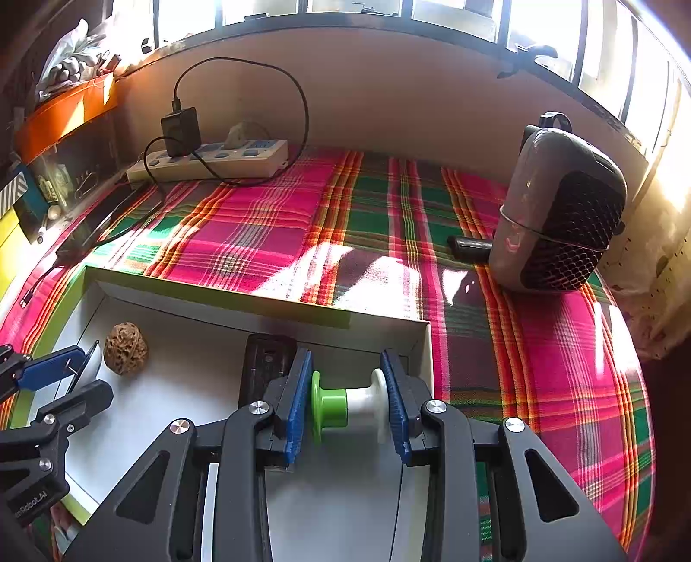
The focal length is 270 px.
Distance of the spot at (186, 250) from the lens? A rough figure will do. 19 cm
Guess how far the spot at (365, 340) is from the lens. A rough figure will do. 13 cm
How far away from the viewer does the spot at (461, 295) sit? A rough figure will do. 18 cm
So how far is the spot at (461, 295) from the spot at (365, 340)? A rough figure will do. 9 cm
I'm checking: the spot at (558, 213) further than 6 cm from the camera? yep
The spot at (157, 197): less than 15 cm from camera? nope
